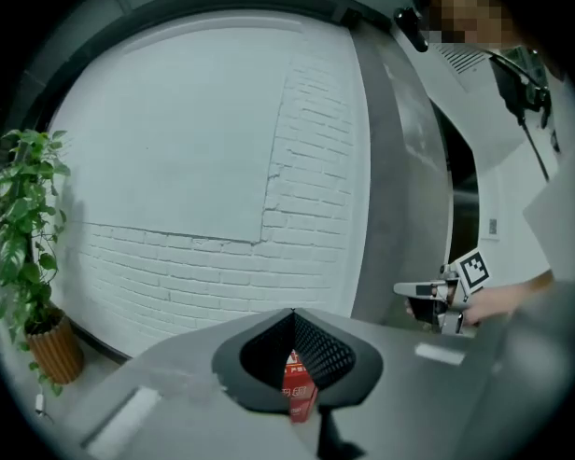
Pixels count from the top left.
<question>In this photo, does the surface at x=296, y=251 lie less than 30 cm from the point the shot was taken from?
A) Yes B) No</question>
<answer>B) No</answer>
<question>dist the surface at x=368, y=119 to the surface at x=297, y=159?
A) 46.2 cm B) 29.4 cm C) 18.8 cm</question>
<answer>A) 46.2 cm</answer>
<question>What's the depth to the surface at x=297, y=159?
A) 147.9 cm B) 54.4 cm C) 89.7 cm</question>
<answer>B) 54.4 cm</answer>
<question>Estimate the camera's range to the surface at x=337, y=218.
A) 109.7 cm B) 58.9 cm</question>
<answer>B) 58.9 cm</answer>
